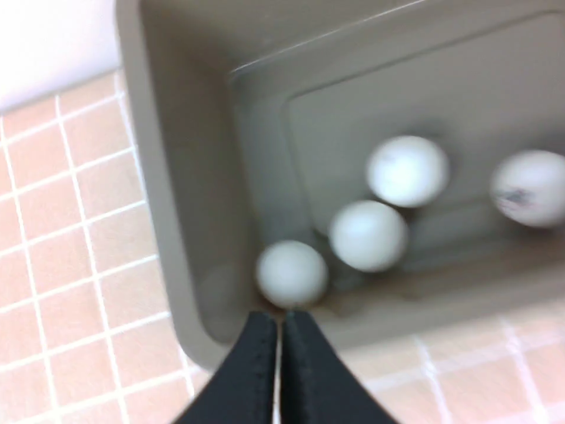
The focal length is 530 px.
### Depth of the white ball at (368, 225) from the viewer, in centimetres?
29.1

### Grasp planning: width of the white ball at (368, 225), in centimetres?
4.4

